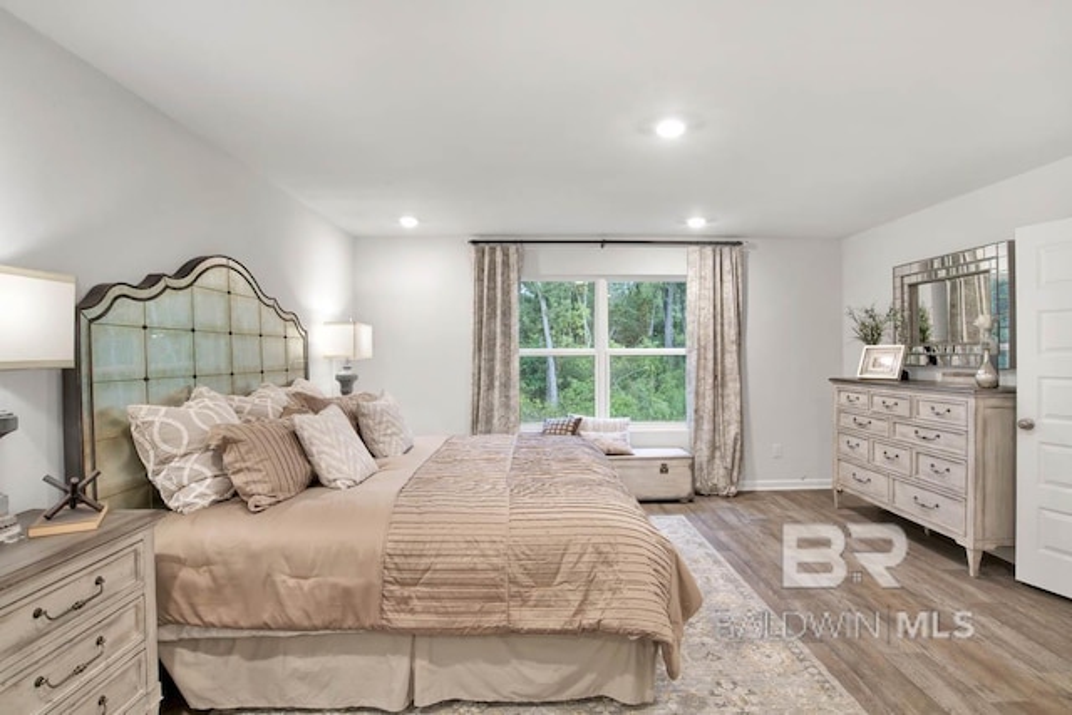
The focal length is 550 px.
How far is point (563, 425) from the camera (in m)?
4.930
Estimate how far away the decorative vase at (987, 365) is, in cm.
331.1
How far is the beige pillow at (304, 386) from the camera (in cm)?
336.9
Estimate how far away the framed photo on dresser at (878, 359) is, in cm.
437.1
